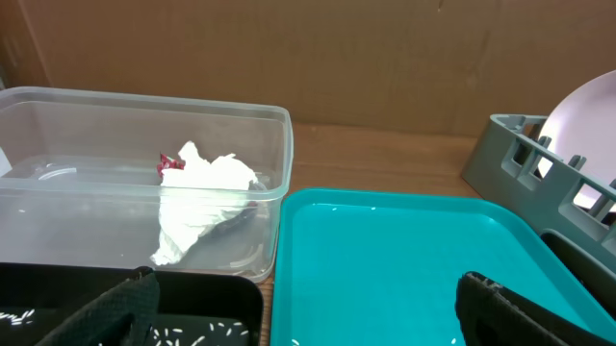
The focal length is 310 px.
Q1. What's the distance from my viewpoint to the white napkin @ 191,215? Roughly is fine.
A1. 293mm

Q2. Is the target, the white napkin @ 191,215, left or right of where the fingers are?
A2. Left

